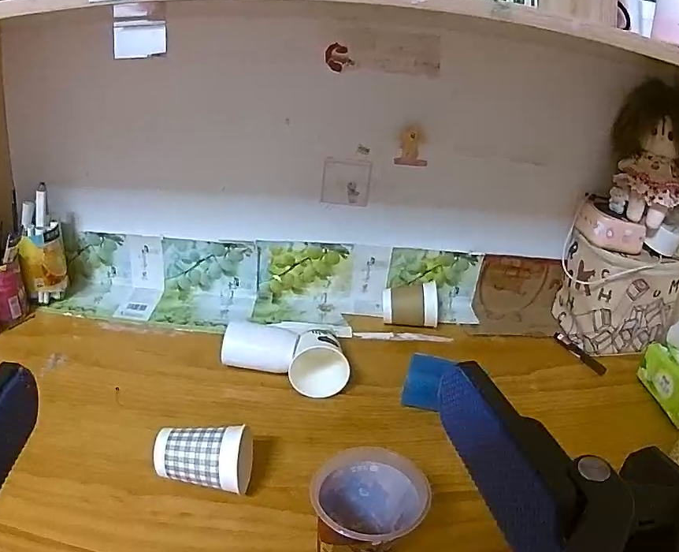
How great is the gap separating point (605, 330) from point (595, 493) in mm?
721

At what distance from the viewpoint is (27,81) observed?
0.593 metres

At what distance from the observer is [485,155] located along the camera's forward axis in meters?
0.702

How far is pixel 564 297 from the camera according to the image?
771mm

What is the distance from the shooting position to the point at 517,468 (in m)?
0.085

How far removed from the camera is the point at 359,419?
0.561 m

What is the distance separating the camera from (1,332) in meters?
0.590

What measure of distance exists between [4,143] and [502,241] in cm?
82.6

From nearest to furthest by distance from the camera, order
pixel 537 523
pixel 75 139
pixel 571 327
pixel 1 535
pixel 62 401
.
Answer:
pixel 537 523, pixel 1 535, pixel 62 401, pixel 75 139, pixel 571 327

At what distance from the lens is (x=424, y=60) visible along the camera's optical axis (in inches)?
24.96

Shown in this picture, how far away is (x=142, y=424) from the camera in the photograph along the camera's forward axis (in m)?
0.500

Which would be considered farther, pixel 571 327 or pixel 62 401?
pixel 571 327

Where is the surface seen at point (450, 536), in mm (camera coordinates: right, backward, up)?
(120, -418, -252)

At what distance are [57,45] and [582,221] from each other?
861mm

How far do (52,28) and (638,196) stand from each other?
93.4 centimetres

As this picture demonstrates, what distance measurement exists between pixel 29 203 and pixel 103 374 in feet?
0.962

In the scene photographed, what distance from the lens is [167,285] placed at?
766 mm

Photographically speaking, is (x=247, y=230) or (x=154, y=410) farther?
(x=247, y=230)

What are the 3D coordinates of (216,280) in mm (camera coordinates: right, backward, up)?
(-198, -766, -8)

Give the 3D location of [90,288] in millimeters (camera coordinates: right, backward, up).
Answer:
(-417, -742, -27)

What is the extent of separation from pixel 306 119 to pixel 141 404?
1.450ft

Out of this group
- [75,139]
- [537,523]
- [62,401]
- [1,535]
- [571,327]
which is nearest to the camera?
[537,523]

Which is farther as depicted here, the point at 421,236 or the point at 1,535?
the point at 421,236
